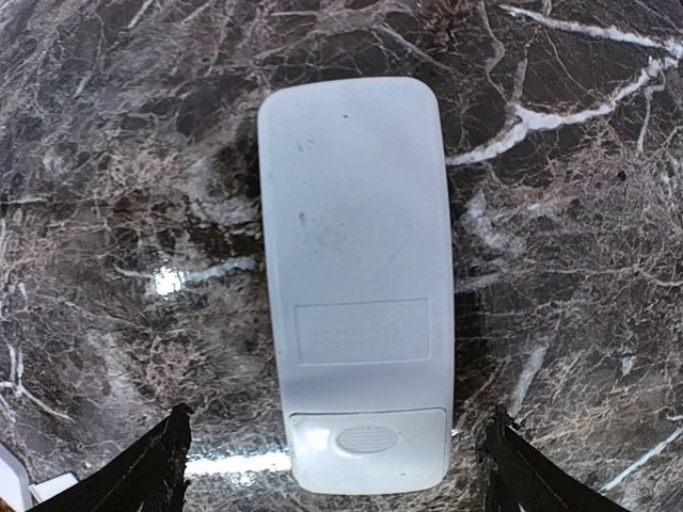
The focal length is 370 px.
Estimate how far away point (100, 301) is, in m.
0.131
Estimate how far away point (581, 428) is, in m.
0.112
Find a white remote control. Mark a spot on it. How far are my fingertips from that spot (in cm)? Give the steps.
Where the fingertips would meet: at (332, 442), depth ≈ 9.4 cm
White remote control: at (358, 276), depth ≈ 10.0 cm
Ahead = object depth - fingertip depth = 10.0 - 9.4 = 0.6 cm
Right of the fingertips ≈ 0.7 cm
Down from the fingertips ≈ -4.6 cm
Straight-line distance = √(ahead² + right² + down²) = √(0.6² + 0.7² + (-4.6)²) = 4.7 cm
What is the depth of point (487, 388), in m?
0.116
